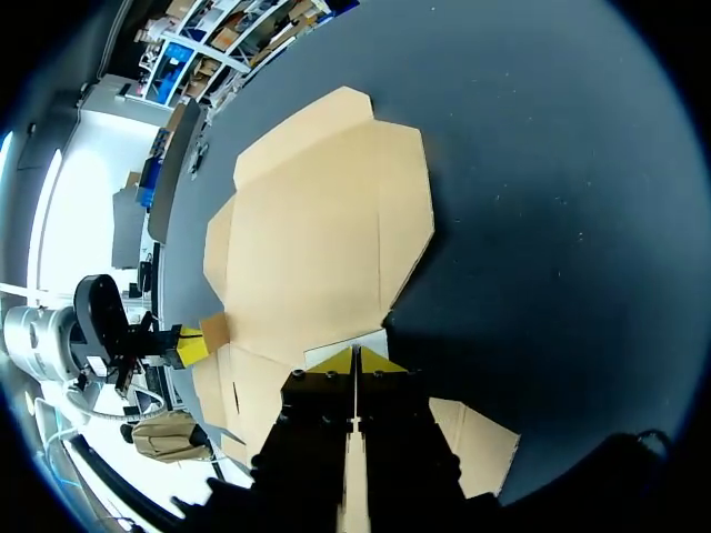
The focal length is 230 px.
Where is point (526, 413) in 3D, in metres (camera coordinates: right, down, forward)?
(0.082, 0.072, 0.075)

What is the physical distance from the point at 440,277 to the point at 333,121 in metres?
0.146

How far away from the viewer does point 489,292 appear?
96 mm

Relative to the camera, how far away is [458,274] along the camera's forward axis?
0.348 ft

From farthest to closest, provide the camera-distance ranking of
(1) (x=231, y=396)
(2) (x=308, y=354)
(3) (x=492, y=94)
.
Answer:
(1) (x=231, y=396), (2) (x=308, y=354), (3) (x=492, y=94)

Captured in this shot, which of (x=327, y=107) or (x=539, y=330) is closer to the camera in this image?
(x=539, y=330)

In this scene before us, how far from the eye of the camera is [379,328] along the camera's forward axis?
124 mm

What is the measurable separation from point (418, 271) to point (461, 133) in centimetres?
8.3

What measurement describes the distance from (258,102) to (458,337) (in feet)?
1.265

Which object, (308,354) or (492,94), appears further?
(308,354)

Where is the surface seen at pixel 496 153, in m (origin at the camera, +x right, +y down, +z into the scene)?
(0.072, -0.059, 0.097)

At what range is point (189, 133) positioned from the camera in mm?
1415

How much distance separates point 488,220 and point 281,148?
191mm

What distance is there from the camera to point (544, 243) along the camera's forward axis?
82mm

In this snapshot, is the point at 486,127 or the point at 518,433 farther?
the point at 486,127

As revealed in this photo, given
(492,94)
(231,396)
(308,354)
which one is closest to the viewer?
(492,94)

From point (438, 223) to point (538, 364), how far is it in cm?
8.8

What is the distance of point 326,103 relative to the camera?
16.0 cm

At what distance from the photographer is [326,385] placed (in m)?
0.074

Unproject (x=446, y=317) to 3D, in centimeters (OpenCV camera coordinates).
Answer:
(4.3, 2.5, 10.7)

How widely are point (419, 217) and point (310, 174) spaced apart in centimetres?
9.9

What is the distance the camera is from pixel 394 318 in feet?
0.402

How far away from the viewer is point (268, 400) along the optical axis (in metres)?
0.180
